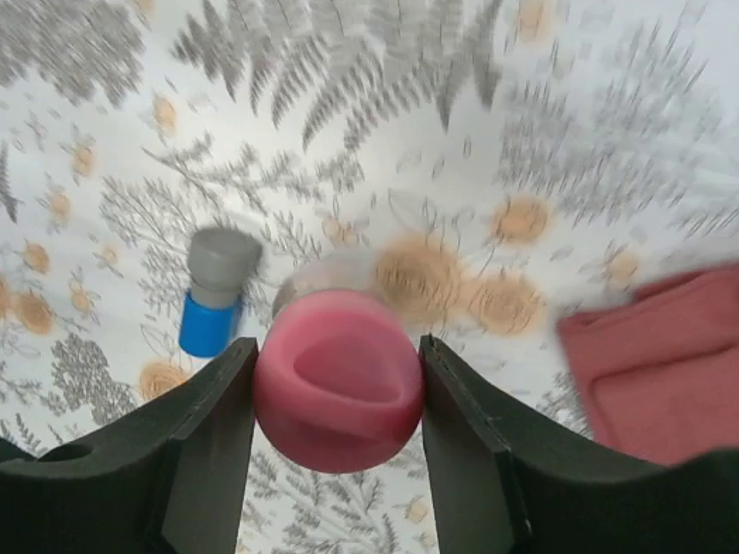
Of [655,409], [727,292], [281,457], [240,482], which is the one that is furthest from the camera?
[281,457]

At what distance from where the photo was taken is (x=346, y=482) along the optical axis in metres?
0.310

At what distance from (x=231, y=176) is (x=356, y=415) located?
0.186 meters

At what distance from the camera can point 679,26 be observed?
205 millimetres

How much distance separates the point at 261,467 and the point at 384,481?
0.249ft

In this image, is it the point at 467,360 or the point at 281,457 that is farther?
the point at 281,457

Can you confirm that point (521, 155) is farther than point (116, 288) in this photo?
No

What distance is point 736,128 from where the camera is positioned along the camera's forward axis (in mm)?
209

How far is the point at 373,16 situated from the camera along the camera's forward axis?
23.5 centimetres

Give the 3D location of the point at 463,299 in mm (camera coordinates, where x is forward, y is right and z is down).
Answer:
(259, 43, 10)

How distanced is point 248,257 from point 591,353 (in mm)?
159

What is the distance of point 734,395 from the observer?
21.8 centimetres

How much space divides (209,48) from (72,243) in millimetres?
146

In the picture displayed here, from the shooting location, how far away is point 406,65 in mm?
237

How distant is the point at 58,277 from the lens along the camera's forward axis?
13.02 inches

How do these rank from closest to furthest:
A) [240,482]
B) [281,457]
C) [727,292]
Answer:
[240,482]
[727,292]
[281,457]

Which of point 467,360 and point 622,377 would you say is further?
point 467,360

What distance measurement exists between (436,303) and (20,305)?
0.272 meters

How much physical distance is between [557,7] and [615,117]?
0.048 m

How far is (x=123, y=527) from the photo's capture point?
56 millimetres

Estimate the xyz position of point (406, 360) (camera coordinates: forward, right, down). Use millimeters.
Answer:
(130, 9, 19)

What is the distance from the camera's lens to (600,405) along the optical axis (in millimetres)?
240

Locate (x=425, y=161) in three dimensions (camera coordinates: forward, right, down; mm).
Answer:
(246, 24, -51)
